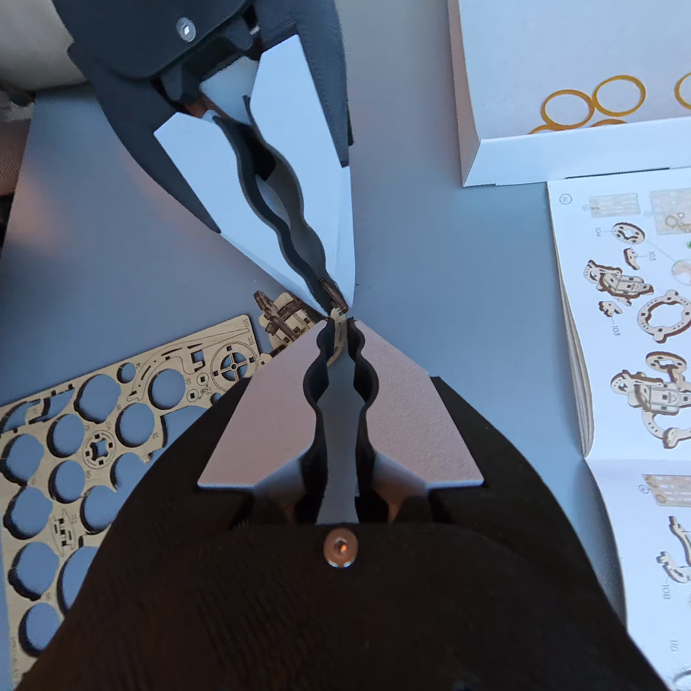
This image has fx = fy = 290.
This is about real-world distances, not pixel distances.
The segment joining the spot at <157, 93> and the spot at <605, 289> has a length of 22 centimetres.
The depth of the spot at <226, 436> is 8 centimetres.
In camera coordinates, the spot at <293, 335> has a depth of 15 centimetres.
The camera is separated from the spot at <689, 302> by 14 centimetres.
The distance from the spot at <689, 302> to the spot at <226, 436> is 22 centimetres.
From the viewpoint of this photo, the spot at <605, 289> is 15 centimetres away.
